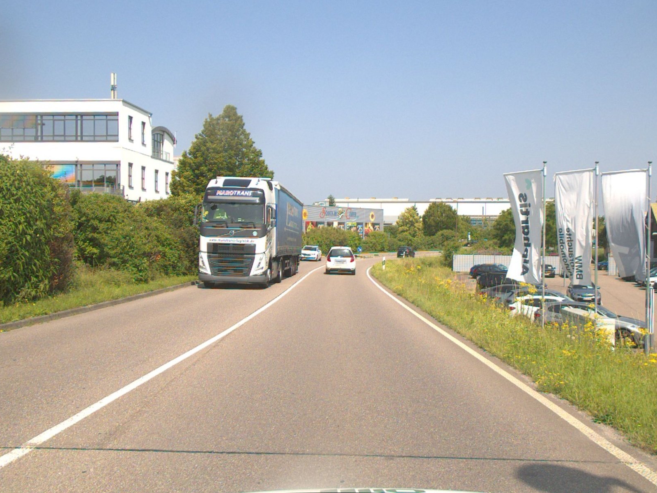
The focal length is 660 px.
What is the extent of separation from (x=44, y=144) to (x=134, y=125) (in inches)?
320

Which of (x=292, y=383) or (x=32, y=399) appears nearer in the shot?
(x=32, y=399)

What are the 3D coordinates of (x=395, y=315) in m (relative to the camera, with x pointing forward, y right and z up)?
(15.15, 1.52, -1.51)

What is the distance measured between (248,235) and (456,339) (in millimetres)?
13793

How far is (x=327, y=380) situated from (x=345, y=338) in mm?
3663

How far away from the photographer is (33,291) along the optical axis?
1523 cm

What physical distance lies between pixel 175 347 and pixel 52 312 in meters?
5.32

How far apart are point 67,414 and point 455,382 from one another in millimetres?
4177

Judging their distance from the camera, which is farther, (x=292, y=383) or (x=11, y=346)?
(x=11, y=346)

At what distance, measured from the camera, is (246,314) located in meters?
14.9

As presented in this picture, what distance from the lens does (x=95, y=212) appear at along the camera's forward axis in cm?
2236

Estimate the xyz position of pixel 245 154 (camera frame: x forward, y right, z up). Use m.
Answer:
(47.44, -5.94, 6.24)

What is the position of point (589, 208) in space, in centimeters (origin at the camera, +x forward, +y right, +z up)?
(2129, 842, 115)

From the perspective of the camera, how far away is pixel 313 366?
851 cm

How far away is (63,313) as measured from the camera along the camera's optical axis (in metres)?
14.4

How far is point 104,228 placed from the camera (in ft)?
71.9

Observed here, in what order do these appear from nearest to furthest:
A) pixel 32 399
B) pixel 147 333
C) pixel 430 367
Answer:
pixel 32 399 < pixel 430 367 < pixel 147 333

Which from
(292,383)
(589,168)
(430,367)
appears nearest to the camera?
(292,383)

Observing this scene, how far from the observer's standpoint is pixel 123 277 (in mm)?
21481

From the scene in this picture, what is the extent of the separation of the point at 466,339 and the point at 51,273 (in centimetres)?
1022

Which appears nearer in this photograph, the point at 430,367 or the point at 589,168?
the point at 430,367

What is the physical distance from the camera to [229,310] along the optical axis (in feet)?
52.7

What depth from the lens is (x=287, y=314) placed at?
15.1 metres
